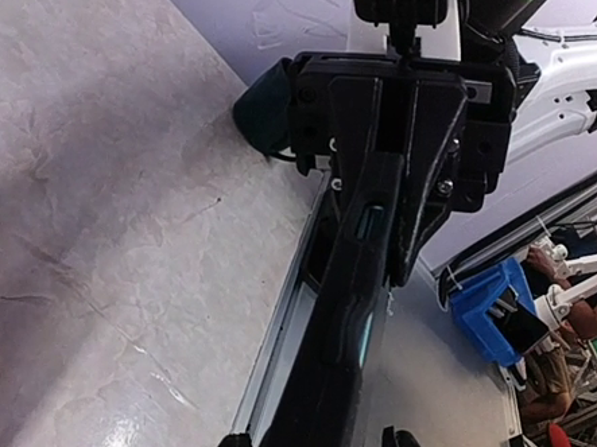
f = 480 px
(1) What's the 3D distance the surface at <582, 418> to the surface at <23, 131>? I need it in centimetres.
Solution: 377.4 cm.
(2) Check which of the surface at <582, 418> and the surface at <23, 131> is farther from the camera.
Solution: The surface at <582, 418>.
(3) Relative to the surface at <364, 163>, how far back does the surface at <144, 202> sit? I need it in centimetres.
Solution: 19.8 cm.
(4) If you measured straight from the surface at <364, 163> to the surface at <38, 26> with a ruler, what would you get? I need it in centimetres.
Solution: 34.7 cm.
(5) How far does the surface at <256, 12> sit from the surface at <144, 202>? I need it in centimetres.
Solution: 41.8 cm.
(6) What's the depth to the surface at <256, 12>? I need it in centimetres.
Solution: 64.7 cm.
